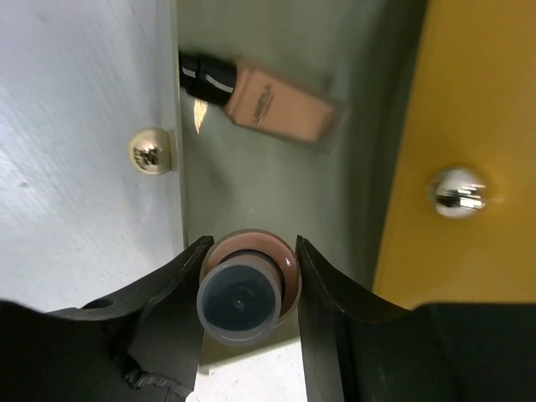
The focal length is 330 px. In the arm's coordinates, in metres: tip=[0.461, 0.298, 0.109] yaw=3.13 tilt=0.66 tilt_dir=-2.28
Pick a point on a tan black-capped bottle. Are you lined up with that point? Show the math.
Tan black-capped bottle: at (243, 289)
Where the gripper would land if lowered vertically: (205, 188)
Gap right in the image ≈ -0.024 m (measured parallel to the ground, though from here the point appears right of the landing spot)
Gap up in the image ≈ 0.014 m (measured parallel to the ground, though from here the point appears below the landing spot)
Image right, in the arm's axes = (cos(yaw), sin(yaw)) = (cos(3.13), sin(3.13)) = (-1.000, 0.012)
Image up, in the arm's axes = (-sin(yaw), cos(yaw)) = (-0.012, -1.000)
Move = gap right × image right + gap up × image up = -0.024 × (-1.000, 0.012) + 0.014 × (-0.012, -1.000) = (0.024, -0.014) m
Goal = tip + move = (0.461, 0.298) + (0.024, -0.014) = (0.485, 0.284) m
Length of the move = √(0.024² + (-0.014)²) = 0.028 m
Lined up (within 0.02 m)? 0.028 ≥ 0.02, so no
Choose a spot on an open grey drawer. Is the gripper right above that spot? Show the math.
Open grey drawer: at (368, 159)
Where the gripper would land if lowered vertically: (205, 188)
Gap right in the image ≈ 0.094 m
Gap up in the image ≈ 0.020 m
Image right, in the arm's axes = (cos(yaw), sin(yaw)) = (cos(3.13), sin(3.13)) = (-1.000, 0.012)
Image up, in the arm's axes = (-sin(yaw), cos(yaw)) = (-0.012, -1.000)
Move = gap right × image right + gap up × image up = 0.094 × (-1.000, 0.012) + 0.020 × (-0.012, -1.000) = (-0.094, -0.019) m
Goal = tip + move = (0.461, 0.298) + (-0.094, -0.019) = (0.367, 0.279) m
Length of the move = √((-0.094)² + (-0.019)²) = 0.096 m
Lined up (within 0.02 m)? 0.096 ≥ 0.02, so no
